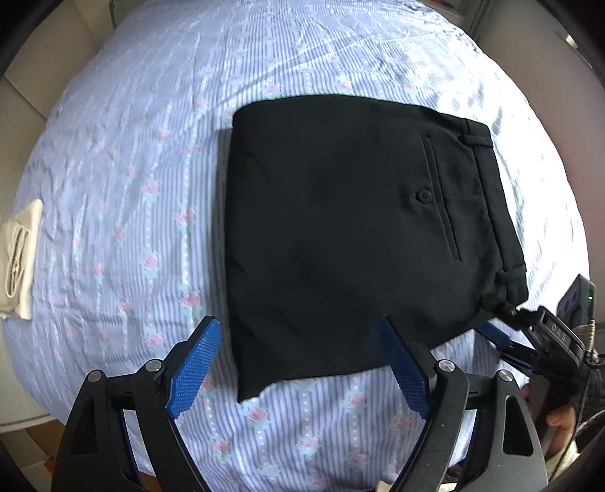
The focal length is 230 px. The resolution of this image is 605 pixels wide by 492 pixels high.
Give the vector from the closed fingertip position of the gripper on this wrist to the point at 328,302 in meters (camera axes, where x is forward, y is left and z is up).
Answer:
(0.060, -0.024, -0.002)

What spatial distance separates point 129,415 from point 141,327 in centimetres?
12.3

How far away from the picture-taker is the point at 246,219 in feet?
0.657

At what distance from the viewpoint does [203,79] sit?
245 millimetres

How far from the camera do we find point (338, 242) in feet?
0.651

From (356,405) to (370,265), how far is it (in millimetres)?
128

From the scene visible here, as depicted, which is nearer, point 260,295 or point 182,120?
point 260,295

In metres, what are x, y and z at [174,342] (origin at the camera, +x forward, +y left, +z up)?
(0.181, 0.115, -0.078)

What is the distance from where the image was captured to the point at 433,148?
211mm

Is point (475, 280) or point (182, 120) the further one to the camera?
point (182, 120)

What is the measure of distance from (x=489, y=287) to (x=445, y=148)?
16.3 centimetres

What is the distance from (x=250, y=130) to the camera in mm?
211

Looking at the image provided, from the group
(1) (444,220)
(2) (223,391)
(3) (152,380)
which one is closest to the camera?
(3) (152,380)

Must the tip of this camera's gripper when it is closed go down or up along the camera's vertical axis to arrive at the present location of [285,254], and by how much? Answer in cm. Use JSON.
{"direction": "up", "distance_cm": 3.7}

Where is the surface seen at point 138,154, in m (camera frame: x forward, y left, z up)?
(0.220, 0.202, 0.129)

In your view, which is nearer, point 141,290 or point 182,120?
point 141,290

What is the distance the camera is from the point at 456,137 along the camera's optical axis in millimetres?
205

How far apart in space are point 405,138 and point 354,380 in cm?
24.6

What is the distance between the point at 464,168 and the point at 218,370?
1.103 ft

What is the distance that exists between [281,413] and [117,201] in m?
0.288

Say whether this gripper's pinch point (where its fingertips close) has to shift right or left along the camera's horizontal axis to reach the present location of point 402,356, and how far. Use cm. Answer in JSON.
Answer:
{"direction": "right", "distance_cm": 4.1}

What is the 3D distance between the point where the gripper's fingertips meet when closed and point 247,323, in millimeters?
70

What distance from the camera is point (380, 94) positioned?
0.768 feet

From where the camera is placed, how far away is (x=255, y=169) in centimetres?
20.7

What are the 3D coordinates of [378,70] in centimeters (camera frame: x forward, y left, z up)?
(24.6, -11.5, 27.5)

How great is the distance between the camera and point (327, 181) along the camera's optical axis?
0.207 meters

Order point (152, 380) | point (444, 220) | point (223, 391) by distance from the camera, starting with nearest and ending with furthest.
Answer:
point (152, 380), point (223, 391), point (444, 220)
